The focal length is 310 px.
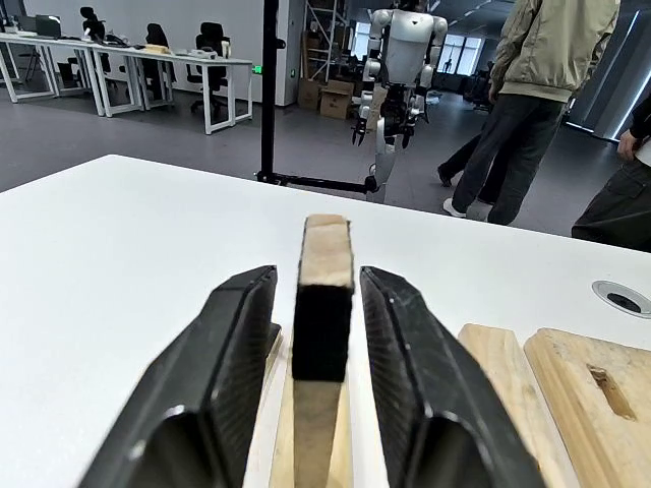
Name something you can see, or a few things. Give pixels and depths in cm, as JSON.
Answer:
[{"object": "black-capped leg", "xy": [328, 249], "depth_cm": 8.2}]

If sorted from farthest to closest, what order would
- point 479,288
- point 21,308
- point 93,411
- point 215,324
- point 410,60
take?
point 410,60 → point 479,288 → point 21,308 → point 93,411 → point 215,324

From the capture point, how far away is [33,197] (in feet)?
1.15

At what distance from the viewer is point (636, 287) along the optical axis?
344 mm

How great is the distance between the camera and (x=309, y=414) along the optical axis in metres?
0.09

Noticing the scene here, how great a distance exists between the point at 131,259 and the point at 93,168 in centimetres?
25.7

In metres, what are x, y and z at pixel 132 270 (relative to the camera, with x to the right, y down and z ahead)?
(-0.168, 0.009, 0.268)

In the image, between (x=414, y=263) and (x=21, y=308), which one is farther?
(x=414, y=263)

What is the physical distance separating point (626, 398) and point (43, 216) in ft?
1.68

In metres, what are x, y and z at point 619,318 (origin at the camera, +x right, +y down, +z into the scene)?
(0.280, 0.056, 0.292)

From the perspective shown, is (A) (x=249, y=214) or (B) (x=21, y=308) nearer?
(B) (x=21, y=308)

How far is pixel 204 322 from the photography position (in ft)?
0.22

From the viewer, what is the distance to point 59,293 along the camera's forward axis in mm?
236

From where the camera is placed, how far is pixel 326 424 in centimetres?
9.0

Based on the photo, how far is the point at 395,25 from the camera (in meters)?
1.39

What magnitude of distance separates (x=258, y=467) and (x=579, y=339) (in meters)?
0.23

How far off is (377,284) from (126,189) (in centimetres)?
42.3

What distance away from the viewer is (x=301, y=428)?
0.09 m
